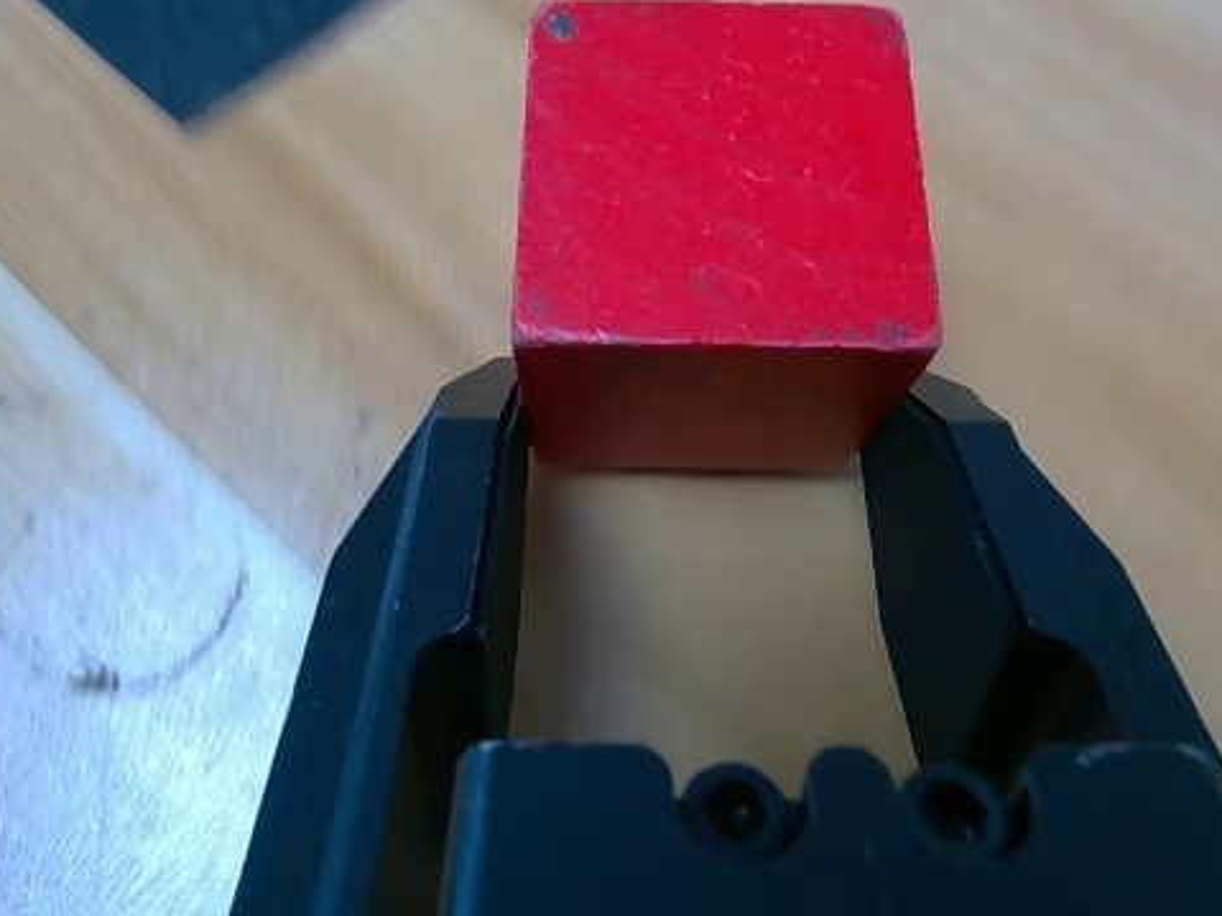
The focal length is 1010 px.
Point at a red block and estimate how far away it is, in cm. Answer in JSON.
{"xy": [725, 299], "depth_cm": 9.5}
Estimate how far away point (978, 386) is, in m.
0.144
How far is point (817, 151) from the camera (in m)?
0.101
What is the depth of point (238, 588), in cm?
12.6
